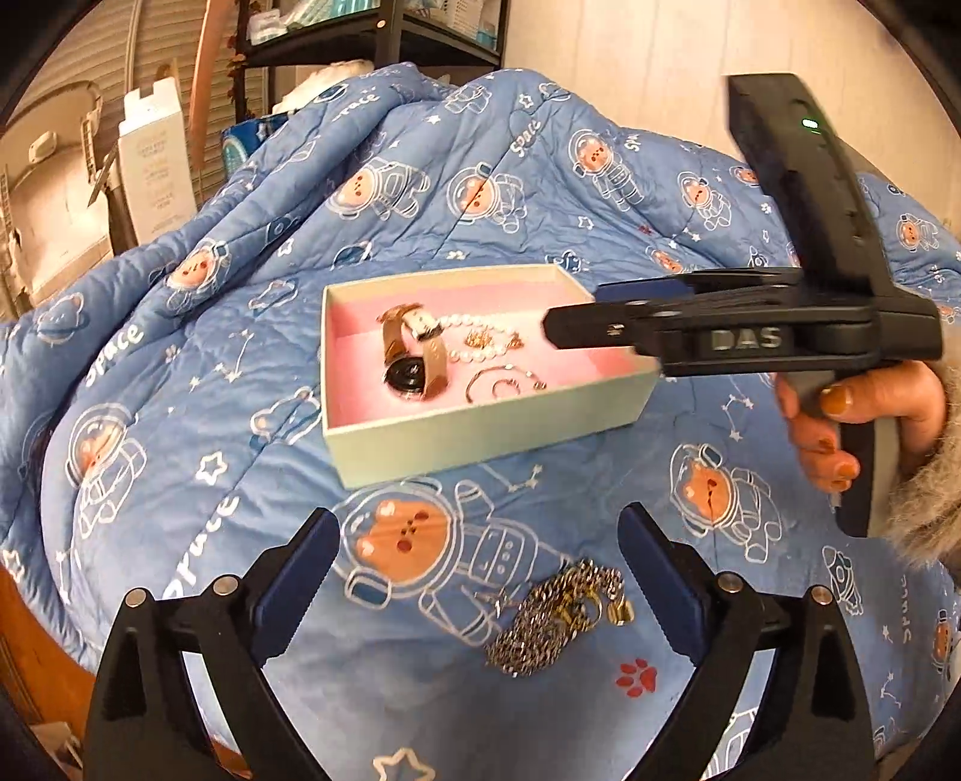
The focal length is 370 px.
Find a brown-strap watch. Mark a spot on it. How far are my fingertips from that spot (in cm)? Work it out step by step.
Where the fingertips would meet: at (479, 501), depth ~ 13.1 cm
Brown-strap watch: at (412, 375), depth ~ 24.6 cm
Forward = object depth - fingertip depth = 24.6 - 13.1 = 11.5 cm
Right of the fingertips ~ -4.5 cm
Down from the fingertips ~ -5.4 cm
Distance = sqrt(forward**2 + right**2 + down**2) = sqrt(11.5**2 + (-4.5)**2 + (-5.4)**2) = 13.5 cm
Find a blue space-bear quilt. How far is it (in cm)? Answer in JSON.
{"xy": [165, 451], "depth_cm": 17.6}
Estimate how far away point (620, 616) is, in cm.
15.0
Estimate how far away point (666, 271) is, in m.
0.45
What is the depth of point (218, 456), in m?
0.19
